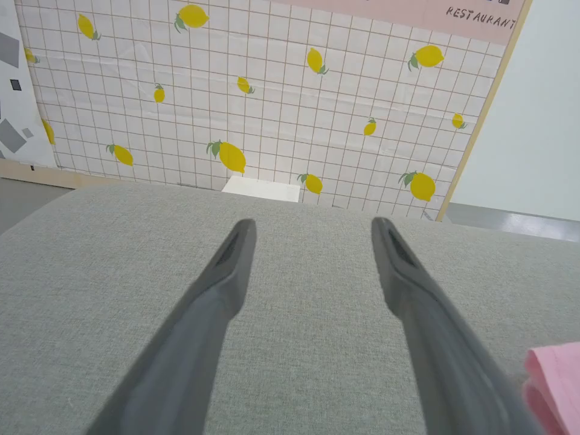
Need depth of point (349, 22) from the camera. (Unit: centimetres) 68.4 centimetres
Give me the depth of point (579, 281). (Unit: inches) 12.5 inches
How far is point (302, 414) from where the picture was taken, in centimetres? 18.0 centimetres
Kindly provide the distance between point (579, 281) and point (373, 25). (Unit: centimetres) 66.4 centimetres
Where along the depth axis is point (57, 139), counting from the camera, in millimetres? 919 millimetres
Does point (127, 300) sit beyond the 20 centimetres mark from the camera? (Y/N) Y
